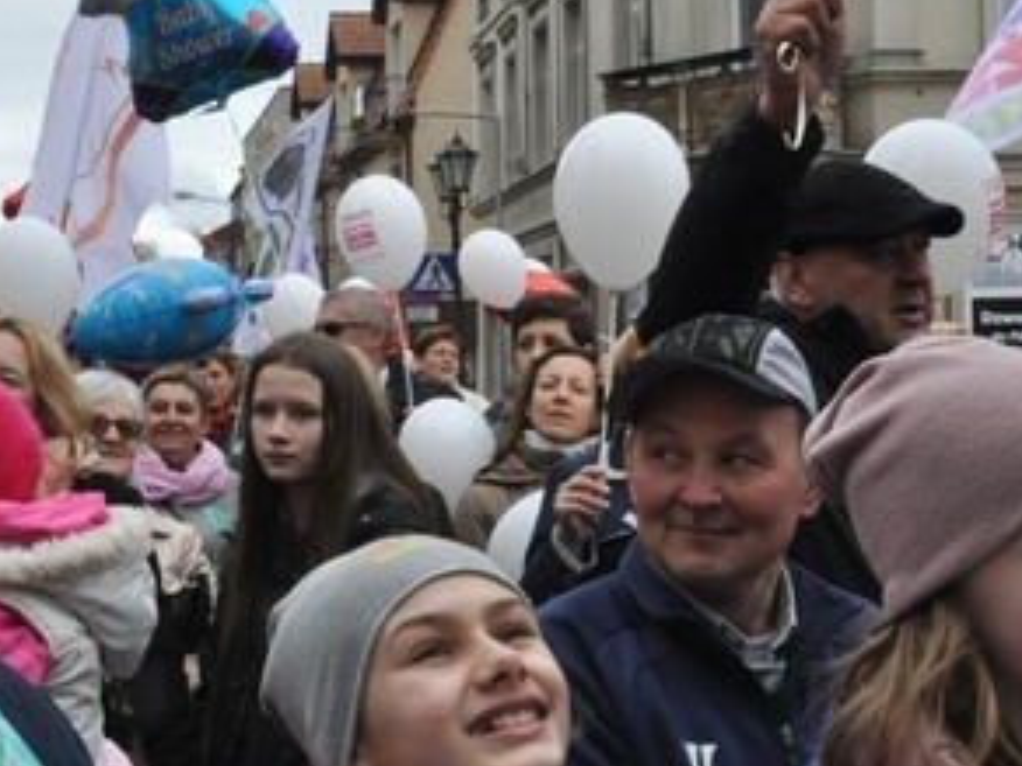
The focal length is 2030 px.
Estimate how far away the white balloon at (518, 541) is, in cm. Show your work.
Edge pixels: (538, 488), (512, 579)
Actual span: about 24.9 cm
Span in pixels = sqrt((538 - 512)^2 + (579 - 488)^2) = 95 px
Depth = focal length * actual span / span in pixels = 2030 * 24.9 / 95 = 532.1 cm
